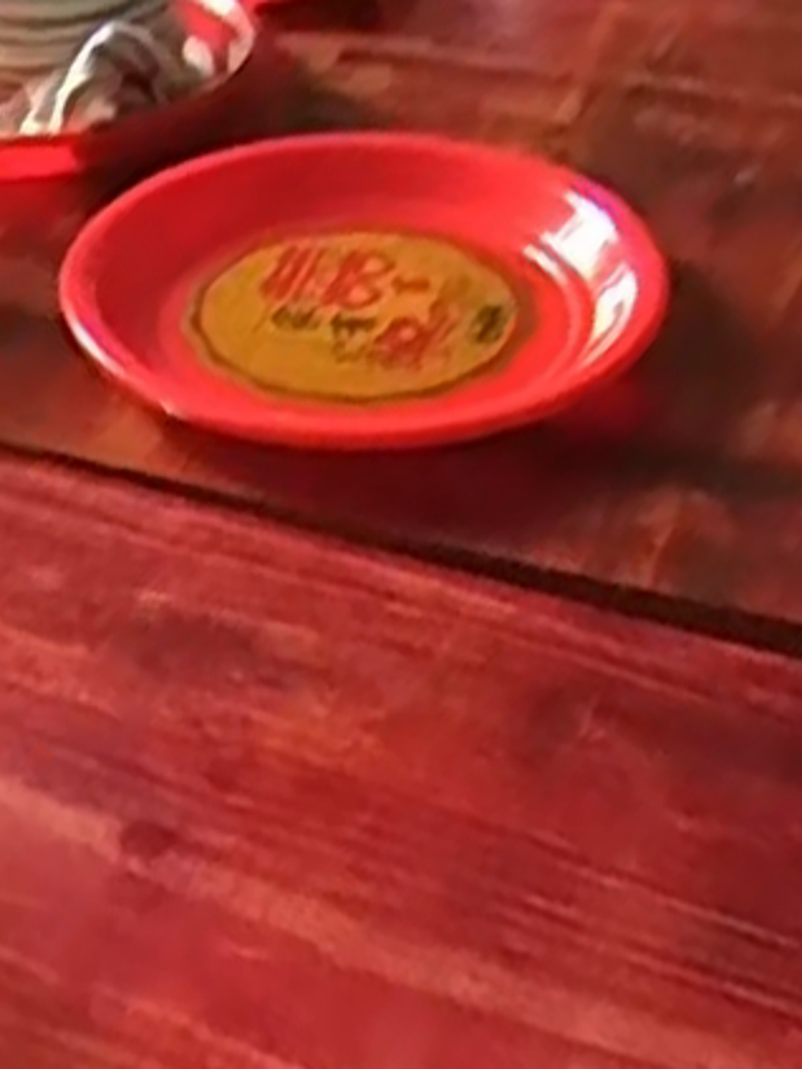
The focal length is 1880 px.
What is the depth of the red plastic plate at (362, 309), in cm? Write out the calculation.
Opposite edges: (58, 290), (670, 290)
Actual span ~ 27.0 cm
Span in pixels = 670 - 58 = 612 px
Distance from the camera = focal length * actual span / span in pixels = 1880 * 27.0 / 612 = 82.9 cm
